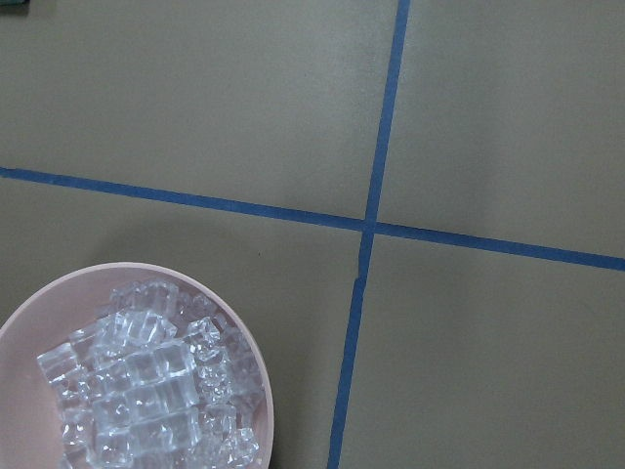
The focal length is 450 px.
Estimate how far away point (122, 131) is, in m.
0.413
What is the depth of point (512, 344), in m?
0.367
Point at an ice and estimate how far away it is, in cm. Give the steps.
Pixel: (57, 362)
Endpoints: (51, 349), (64, 373)
Apparent span = sqrt((64 - 51)^2 + (373 - 349)^2) = 27 px
Actual span: about 2.1 cm
Depth = focal length * actual span / apparent span = 450 * 2.1 / 27 = 35.0 cm
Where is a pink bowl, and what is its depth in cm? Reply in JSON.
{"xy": [62, 307], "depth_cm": 32.6}
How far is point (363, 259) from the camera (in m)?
0.383
